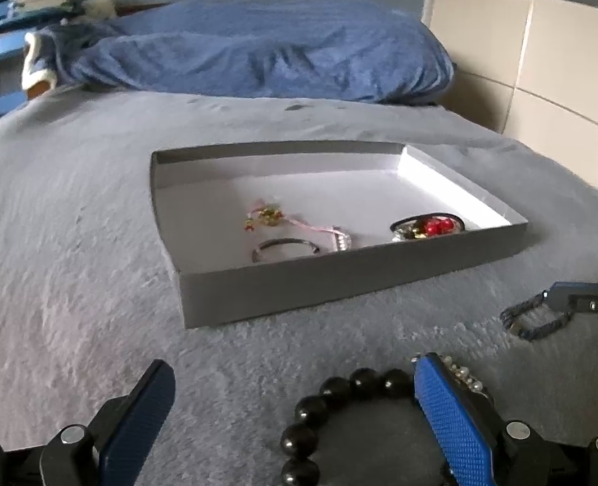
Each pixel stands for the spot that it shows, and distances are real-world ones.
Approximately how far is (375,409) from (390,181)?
0.936ft

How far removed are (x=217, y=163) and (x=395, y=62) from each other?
0.91 meters

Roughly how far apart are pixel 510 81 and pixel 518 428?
5.793 feet

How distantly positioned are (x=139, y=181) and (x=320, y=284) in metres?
0.24

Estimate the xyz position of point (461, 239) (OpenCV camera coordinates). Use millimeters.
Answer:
(110, -4, 217)

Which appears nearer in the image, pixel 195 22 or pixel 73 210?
pixel 73 210

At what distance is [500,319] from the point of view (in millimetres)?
198

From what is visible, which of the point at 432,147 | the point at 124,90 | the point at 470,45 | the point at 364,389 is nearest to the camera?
the point at 364,389

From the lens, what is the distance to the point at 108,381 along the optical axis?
0.435 feet

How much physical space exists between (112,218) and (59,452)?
23.3 cm

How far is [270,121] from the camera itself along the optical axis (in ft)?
1.89

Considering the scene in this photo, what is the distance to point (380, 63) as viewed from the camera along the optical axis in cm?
97.2

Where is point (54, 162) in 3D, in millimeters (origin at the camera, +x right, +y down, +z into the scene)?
(-309, -109, 353)

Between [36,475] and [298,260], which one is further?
[298,260]

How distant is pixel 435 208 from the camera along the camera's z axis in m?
0.33

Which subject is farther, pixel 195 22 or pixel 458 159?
pixel 195 22

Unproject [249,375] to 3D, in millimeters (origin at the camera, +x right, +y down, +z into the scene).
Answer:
(-23, 60, 149)

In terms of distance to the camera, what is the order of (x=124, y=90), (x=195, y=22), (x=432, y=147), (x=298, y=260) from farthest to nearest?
(x=195, y=22), (x=124, y=90), (x=432, y=147), (x=298, y=260)

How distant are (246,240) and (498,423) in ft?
0.65

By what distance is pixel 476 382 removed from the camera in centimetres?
15.1

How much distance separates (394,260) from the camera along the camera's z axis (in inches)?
7.81

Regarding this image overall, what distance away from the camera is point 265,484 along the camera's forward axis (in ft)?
0.34

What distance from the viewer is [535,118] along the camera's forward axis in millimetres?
1210
